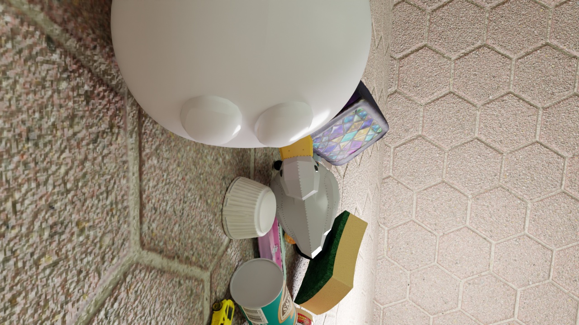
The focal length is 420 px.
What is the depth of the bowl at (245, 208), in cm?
74.8
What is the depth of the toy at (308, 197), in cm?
80.8
